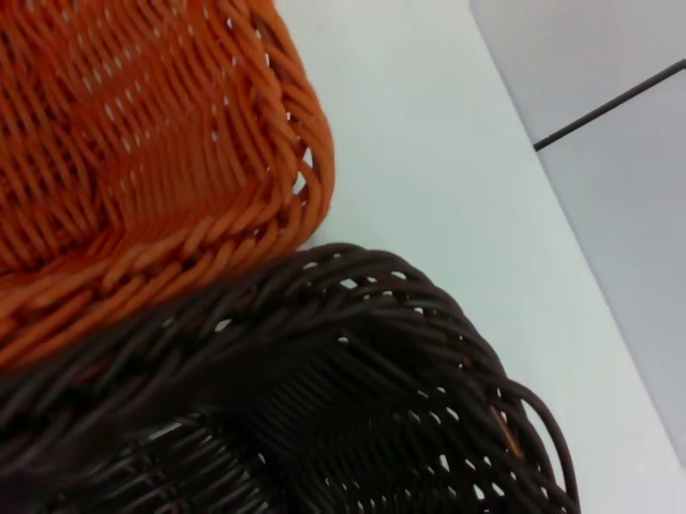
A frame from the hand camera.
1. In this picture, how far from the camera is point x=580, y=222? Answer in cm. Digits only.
34
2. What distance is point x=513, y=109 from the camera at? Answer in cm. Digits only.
34
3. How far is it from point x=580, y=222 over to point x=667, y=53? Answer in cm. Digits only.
9
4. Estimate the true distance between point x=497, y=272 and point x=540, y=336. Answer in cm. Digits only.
4
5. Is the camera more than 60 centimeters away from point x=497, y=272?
Nope
